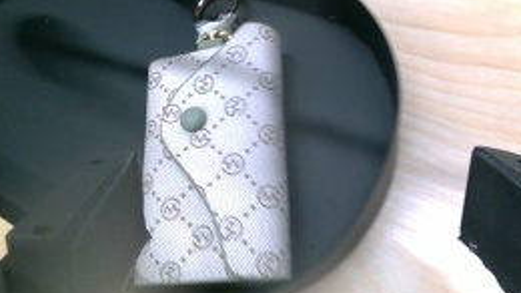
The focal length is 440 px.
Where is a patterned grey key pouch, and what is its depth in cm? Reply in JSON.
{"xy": [227, 153], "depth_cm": 16.9}
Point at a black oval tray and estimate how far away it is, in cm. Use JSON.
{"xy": [361, 85], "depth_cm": 18.9}
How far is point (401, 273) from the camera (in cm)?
15.9
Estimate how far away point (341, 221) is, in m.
0.17
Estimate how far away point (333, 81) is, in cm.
19.3
